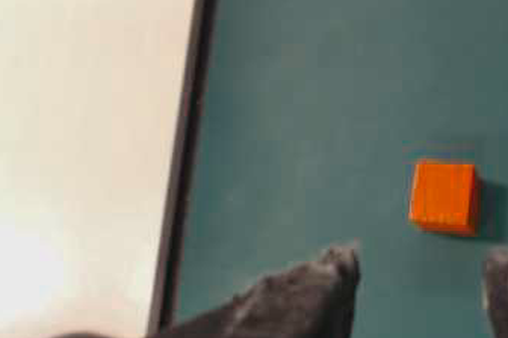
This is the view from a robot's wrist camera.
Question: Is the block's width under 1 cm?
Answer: no

